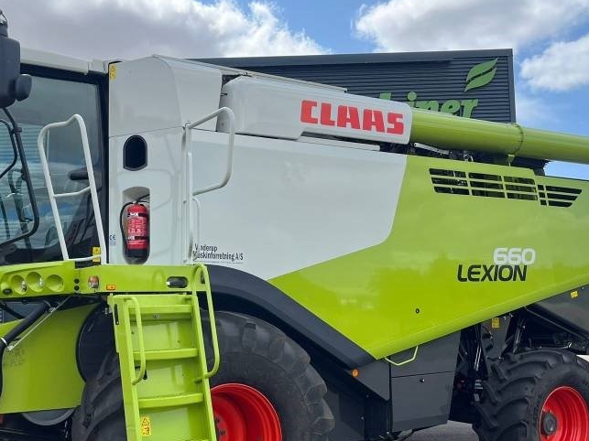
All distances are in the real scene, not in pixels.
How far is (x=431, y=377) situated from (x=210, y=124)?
235 centimetres

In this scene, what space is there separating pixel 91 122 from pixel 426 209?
233 centimetres

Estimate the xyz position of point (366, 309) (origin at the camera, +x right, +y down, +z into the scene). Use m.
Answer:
(0.47, 0.58, 4.33)

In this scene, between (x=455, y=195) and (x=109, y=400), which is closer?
(x=109, y=400)

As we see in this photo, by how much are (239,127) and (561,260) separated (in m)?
2.95

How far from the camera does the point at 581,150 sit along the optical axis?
19.8 feet

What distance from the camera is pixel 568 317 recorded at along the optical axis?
5525 millimetres

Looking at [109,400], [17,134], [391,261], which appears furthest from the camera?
[391,261]

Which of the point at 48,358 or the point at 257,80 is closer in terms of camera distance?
the point at 48,358

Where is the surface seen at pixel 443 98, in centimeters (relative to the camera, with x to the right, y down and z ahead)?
(238, -195, 1091)

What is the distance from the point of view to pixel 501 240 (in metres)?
5.08

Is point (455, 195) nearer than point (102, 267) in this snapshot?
No

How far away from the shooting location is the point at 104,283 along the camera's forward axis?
3.24m

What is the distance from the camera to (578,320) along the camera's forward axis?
18.3 feet

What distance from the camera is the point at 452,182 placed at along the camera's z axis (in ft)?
16.2

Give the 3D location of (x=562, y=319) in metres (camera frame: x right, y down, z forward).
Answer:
(2.19, 0.82, 5.51)

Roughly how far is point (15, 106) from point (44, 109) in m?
0.17

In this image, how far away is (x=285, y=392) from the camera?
357 cm

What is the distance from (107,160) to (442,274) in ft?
7.93

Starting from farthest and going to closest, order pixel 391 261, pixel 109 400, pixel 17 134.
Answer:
pixel 391 261
pixel 17 134
pixel 109 400

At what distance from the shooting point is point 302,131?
169 inches

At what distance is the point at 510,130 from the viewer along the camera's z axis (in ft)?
18.1

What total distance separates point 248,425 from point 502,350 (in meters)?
2.59
